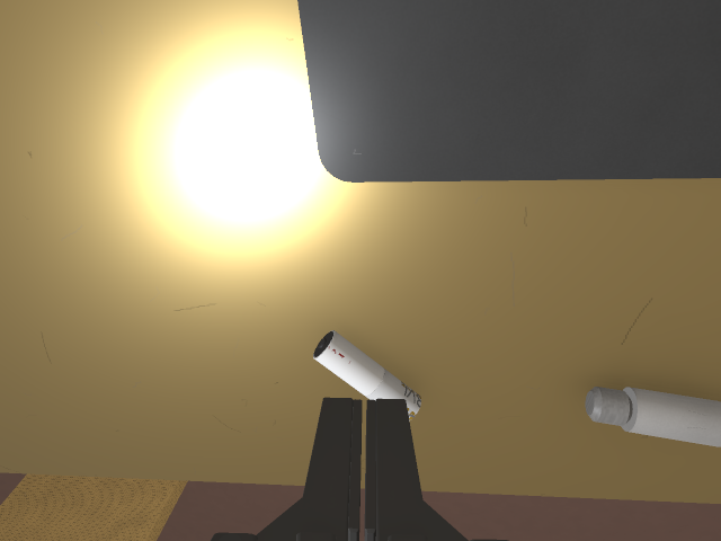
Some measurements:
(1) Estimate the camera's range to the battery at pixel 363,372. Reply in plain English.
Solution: 0.194 meters from the camera.
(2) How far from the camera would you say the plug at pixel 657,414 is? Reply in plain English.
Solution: About 0.176 meters.
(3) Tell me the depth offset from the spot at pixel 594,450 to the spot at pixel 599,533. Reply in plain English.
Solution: 1.580 meters farther.
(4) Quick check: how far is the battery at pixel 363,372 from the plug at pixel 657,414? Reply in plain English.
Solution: I get 0.111 meters.
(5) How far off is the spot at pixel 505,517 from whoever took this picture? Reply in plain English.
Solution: I'd estimate 1.845 meters.
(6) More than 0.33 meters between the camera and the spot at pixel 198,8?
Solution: No.
